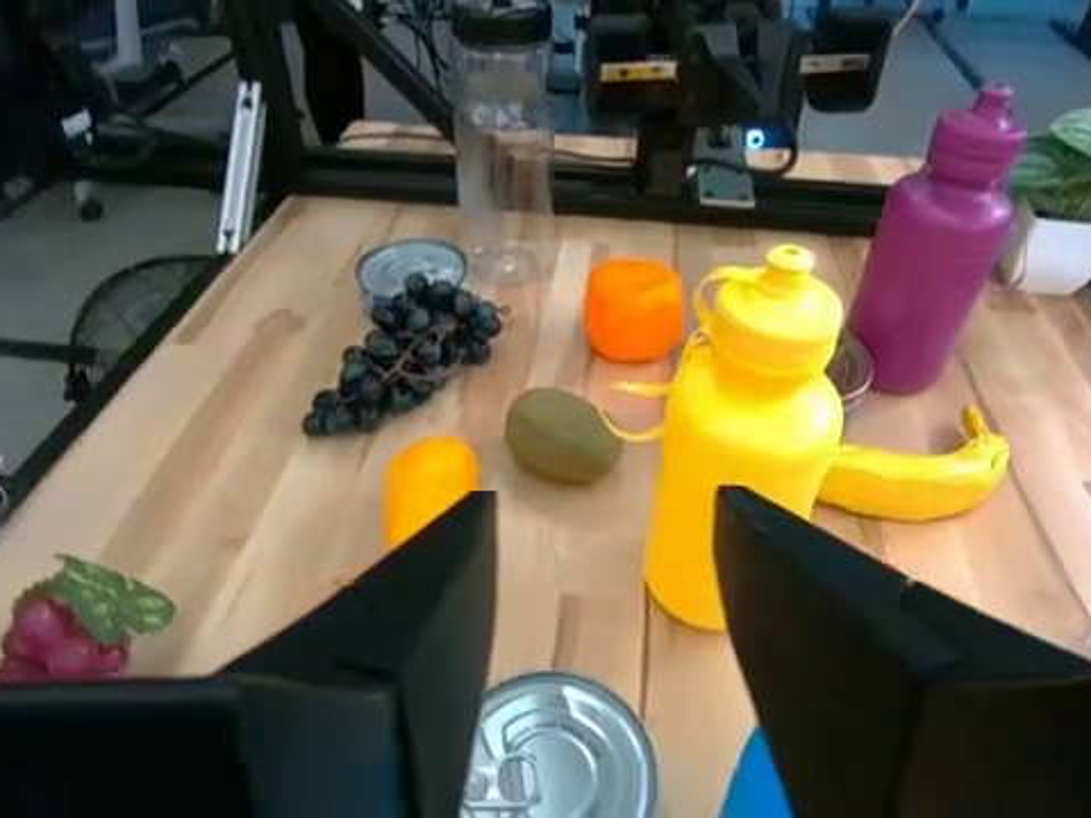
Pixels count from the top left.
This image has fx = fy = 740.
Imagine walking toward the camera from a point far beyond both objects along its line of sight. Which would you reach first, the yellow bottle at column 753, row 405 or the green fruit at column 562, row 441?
the green fruit
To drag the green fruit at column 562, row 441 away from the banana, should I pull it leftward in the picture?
yes
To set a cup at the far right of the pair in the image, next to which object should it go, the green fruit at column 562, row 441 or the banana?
the banana
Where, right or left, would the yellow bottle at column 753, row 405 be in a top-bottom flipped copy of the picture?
right
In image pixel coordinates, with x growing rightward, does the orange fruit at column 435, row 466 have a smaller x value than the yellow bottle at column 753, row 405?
yes
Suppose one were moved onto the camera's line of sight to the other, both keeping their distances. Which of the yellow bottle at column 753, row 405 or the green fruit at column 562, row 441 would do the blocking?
the yellow bottle
